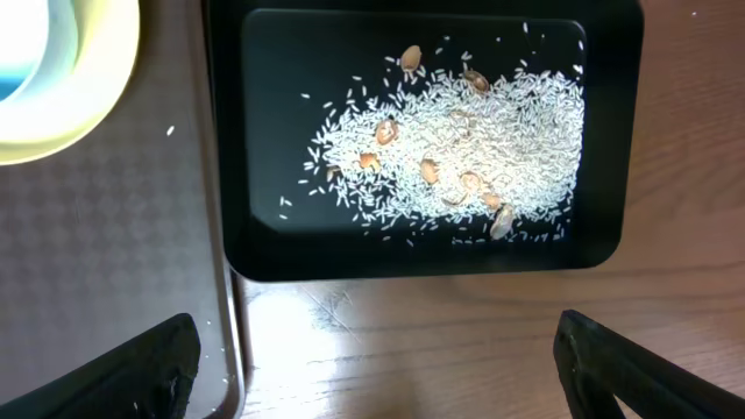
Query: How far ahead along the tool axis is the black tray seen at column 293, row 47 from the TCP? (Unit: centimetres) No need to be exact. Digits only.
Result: 21
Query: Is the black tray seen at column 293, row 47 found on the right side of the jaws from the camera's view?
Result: no
